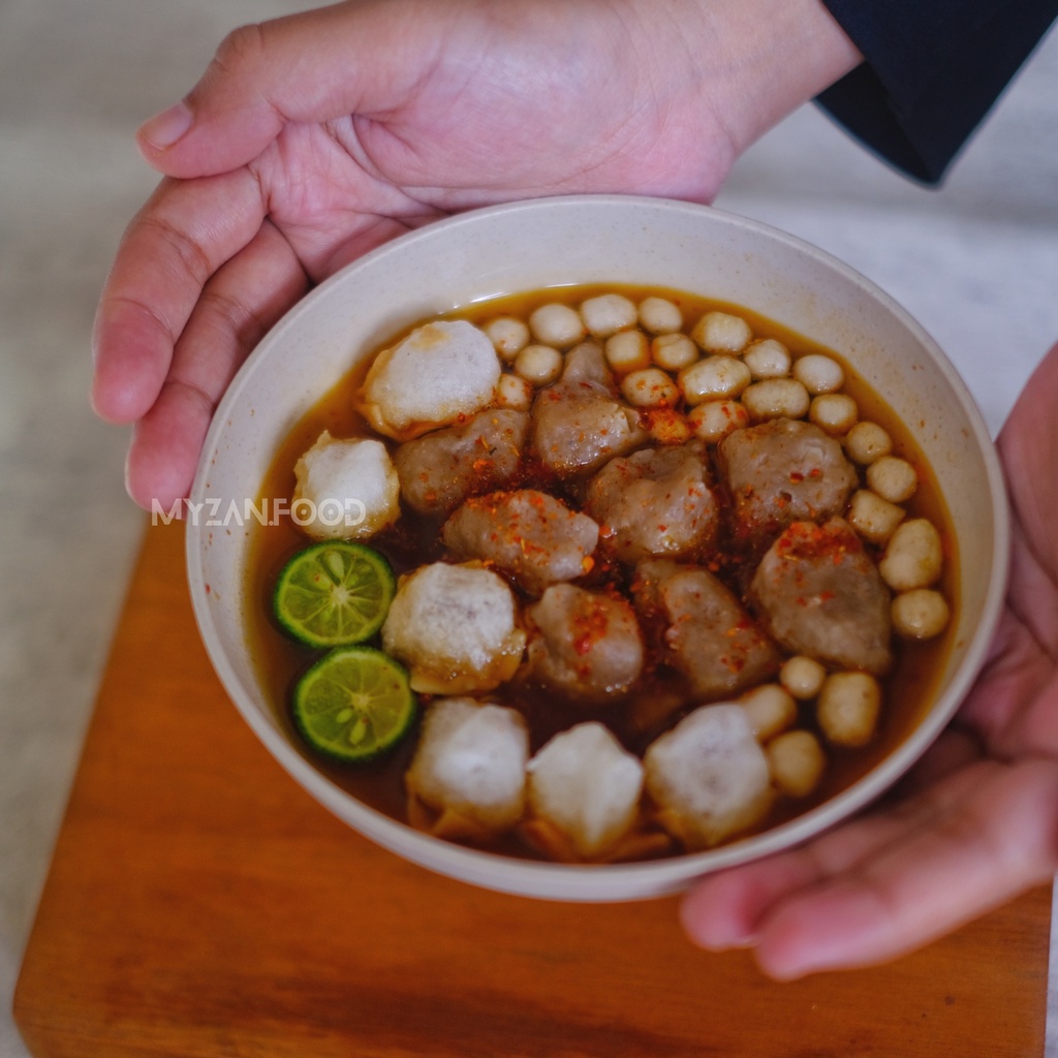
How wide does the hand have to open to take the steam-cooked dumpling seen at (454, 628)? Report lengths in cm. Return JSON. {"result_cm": 3.1}
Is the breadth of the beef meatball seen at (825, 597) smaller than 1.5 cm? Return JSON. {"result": false}
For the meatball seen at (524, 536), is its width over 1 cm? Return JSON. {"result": true}
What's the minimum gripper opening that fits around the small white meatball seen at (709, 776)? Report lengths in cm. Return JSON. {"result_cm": 2.9}
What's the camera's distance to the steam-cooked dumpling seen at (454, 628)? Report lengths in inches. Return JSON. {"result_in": 13.2}
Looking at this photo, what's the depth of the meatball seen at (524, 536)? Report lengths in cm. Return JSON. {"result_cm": 34.8}
